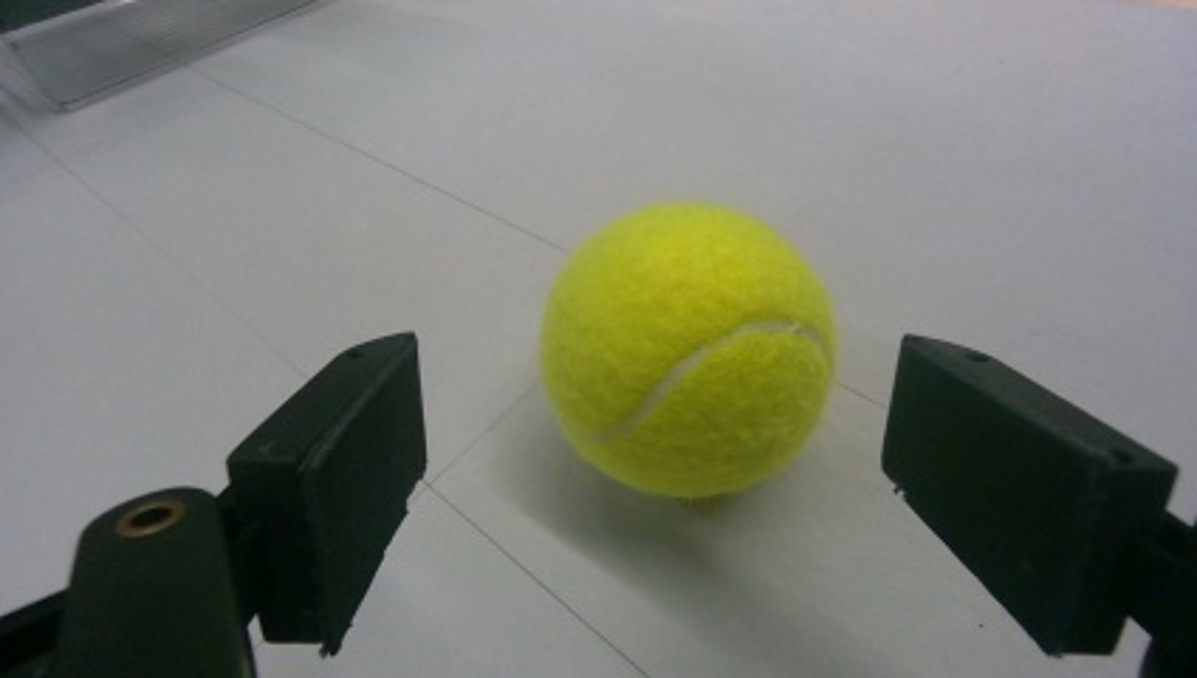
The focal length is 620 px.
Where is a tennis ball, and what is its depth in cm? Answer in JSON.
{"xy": [687, 331], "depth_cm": 11.4}
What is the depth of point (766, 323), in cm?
11.6
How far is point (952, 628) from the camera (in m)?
0.129
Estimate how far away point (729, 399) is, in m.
0.115
